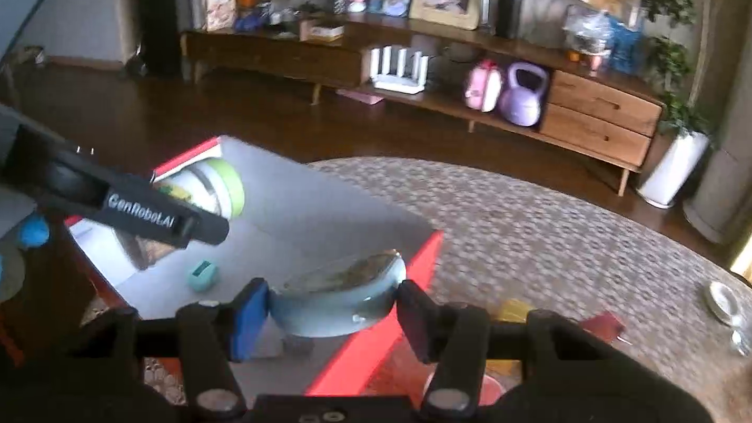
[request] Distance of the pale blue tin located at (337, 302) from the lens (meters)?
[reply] It's about 0.122 m away.
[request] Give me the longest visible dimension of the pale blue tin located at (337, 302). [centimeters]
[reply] 4.6 cm, roughly.
